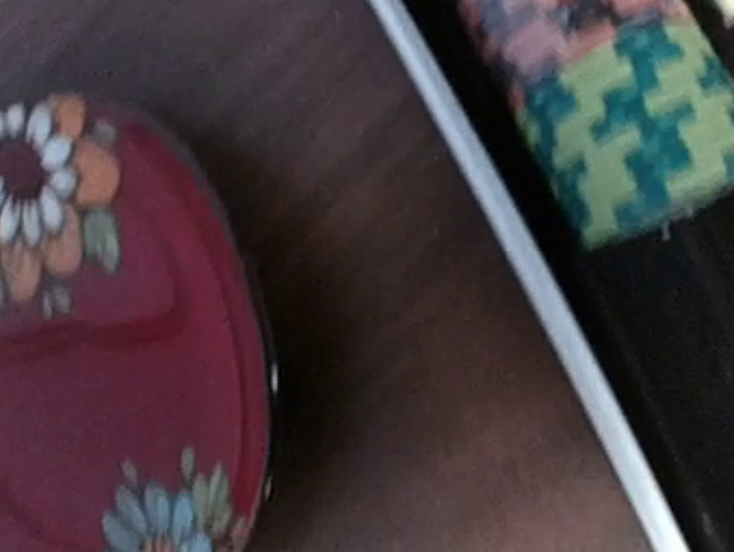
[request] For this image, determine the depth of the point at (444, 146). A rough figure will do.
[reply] Looking through the camera, the point at (444, 146) is about 165 mm away.
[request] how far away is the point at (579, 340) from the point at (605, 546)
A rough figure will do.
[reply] The actual distance between the point at (605, 546) and the point at (579, 340) is close to 60 mm.
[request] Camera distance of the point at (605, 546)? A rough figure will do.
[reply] Judging by eye, the point at (605, 546) is 151 mm from the camera.
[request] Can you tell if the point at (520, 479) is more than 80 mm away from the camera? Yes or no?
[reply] Yes
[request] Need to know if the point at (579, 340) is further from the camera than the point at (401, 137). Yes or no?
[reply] No
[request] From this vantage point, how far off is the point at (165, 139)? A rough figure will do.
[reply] From the lens, the point at (165, 139) is about 170 mm away.
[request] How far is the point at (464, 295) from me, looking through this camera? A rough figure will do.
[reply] The point at (464, 295) lies at roughly 163 mm from the camera.
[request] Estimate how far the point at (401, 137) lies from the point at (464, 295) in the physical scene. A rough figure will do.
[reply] The real-world distance between the point at (464, 295) and the point at (401, 137) is approximately 40 mm.
